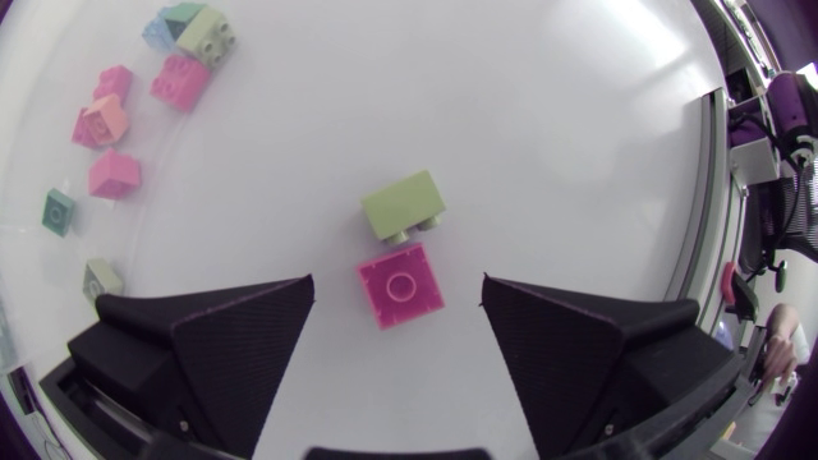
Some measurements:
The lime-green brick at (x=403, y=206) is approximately 20 millimeters in width.
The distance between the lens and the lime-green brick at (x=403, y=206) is 119 millimeters.
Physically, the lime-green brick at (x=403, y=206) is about 31 millimeters in length.
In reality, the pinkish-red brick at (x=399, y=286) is 31 millimeters wide.
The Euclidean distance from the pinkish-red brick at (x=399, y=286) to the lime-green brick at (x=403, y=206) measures 38 millimeters.
